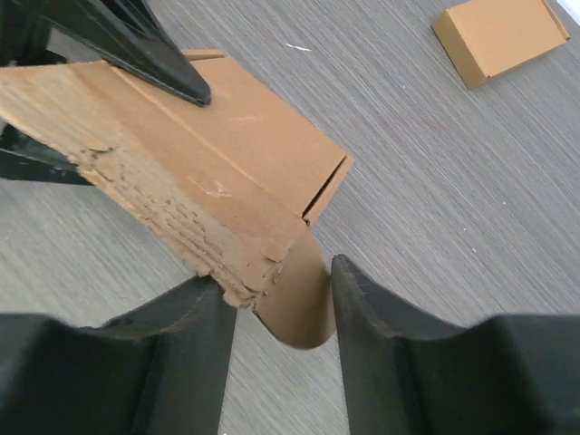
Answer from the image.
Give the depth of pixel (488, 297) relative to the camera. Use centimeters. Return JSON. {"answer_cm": 32.6}
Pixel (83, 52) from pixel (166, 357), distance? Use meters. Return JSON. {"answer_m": 0.317}
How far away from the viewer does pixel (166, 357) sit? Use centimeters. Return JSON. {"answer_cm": 6.4}
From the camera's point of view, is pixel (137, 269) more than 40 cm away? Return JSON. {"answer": false}
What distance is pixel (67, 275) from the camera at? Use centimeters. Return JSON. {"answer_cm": 25.6}
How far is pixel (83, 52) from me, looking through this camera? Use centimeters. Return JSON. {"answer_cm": 29.2}
